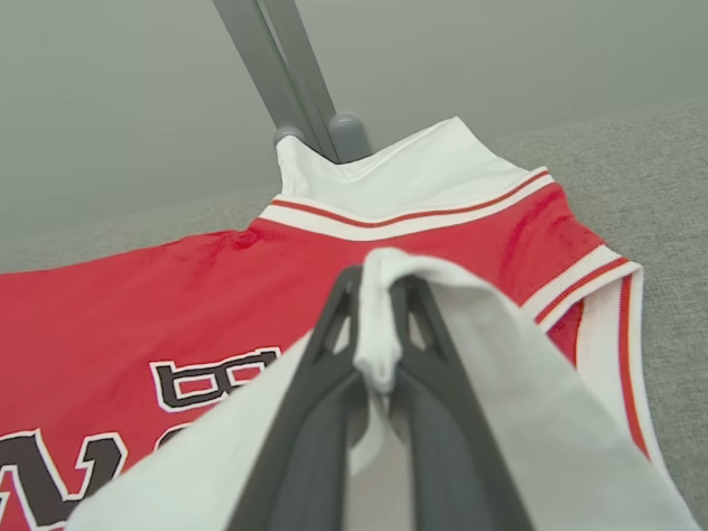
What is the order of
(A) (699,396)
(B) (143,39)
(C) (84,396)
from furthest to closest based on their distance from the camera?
(B) (143,39), (C) (84,396), (A) (699,396)

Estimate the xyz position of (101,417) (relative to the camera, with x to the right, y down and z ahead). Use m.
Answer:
(-0.114, 0.069, 0.253)

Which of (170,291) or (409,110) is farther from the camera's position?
(409,110)

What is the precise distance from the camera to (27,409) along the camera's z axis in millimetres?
271

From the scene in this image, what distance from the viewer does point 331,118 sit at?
0.623 meters

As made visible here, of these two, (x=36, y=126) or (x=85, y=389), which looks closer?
(x=85, y=389)

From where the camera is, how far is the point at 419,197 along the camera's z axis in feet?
0.974

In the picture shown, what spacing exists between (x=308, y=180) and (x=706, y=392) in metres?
0.219

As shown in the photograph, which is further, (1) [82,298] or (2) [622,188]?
(1) [82,298]

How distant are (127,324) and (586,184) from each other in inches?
9.73

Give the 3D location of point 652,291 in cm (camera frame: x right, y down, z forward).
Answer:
(12.0, 1.1, 22.1)

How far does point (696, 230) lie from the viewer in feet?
0.775

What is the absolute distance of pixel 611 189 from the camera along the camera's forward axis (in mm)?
267

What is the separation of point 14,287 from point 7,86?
390 millimetres

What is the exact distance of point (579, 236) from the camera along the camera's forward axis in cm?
22.9

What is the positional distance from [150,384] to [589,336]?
191mm

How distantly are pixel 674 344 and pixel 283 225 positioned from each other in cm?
18.9

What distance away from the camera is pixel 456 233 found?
261mm

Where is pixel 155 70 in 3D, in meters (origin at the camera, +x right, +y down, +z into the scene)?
(-0.215, -0.212, 0.589)

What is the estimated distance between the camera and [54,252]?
0.373 meters

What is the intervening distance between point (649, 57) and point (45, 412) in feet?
1.931

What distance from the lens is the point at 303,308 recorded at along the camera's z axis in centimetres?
26.1

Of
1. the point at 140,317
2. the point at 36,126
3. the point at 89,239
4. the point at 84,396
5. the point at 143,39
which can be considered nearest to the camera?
the point at 84,396
